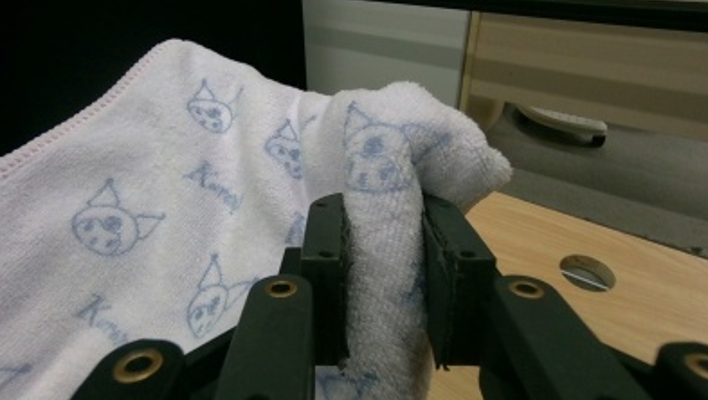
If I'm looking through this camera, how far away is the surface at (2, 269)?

Roughly 95 mm from the viewpoint.

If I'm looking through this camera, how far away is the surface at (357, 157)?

Roughly 94 mm from the viewpoint.

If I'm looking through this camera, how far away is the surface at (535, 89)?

Roughly 1313 mm from the viewpoint.

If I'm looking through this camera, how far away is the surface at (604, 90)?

Roughly 1211 mm from the viewpoint.

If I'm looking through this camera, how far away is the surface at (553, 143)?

Roughly 1733 mm from the viewpoint.

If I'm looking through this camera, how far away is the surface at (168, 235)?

Roughly 116 mm from the viewpoint.

